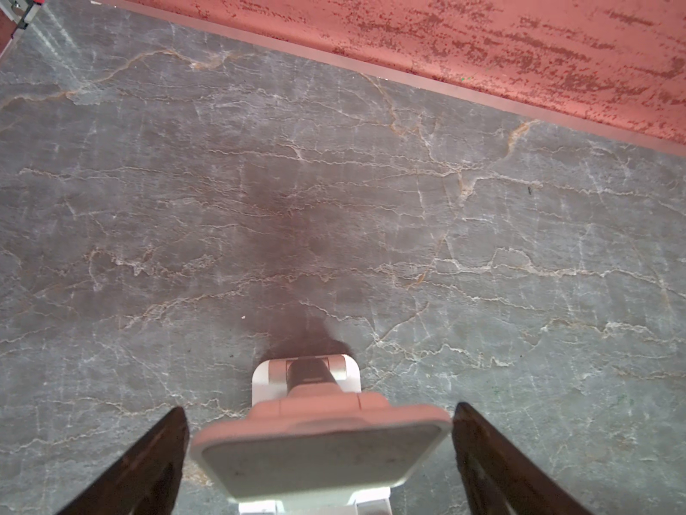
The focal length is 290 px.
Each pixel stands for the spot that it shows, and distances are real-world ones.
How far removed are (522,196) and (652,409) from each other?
16.3 cm

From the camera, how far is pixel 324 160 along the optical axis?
9.00 inches

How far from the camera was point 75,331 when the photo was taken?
0.167 metres

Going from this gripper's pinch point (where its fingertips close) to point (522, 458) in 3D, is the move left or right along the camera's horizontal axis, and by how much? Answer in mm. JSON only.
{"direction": "right", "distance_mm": 51}

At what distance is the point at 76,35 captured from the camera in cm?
22.2

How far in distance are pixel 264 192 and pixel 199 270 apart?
0.070m

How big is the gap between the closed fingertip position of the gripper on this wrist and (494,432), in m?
0.051

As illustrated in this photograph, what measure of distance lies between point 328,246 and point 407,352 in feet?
0.284

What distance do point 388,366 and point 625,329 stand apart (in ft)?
0.600

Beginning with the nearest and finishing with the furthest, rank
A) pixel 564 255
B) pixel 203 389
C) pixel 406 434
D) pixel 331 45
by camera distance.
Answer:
pixel 406 434 < pixel 203 389 < pixel 564 255 < pixel 331 45

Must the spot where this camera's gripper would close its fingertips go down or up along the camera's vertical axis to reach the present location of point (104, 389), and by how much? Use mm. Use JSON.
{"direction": "down", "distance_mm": 25}

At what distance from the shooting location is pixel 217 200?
0.205 metres

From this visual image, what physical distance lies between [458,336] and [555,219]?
0.422ft

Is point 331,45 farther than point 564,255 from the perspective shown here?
Yes

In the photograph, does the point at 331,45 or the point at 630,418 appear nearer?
the point at 630,418

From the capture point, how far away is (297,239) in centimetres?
20.8

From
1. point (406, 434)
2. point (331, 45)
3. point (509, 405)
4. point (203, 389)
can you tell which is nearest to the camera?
point (406, 434)

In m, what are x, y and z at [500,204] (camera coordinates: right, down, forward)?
(0.126, -0.040, 0.244)

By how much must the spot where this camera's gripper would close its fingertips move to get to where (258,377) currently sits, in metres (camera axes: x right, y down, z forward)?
(-0.044, 0.019, 0.079)

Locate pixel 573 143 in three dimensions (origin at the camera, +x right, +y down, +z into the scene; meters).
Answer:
(0.204, -0.095, 0.275)

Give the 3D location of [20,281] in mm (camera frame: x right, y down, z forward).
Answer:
(-207, 14, 168)

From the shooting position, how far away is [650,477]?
206 millimetres

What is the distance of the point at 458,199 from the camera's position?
0.239 m

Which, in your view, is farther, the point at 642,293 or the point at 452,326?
the point at 642,293

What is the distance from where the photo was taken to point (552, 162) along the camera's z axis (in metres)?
0.265

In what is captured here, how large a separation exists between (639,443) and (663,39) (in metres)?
0.274

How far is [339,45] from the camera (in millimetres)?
265
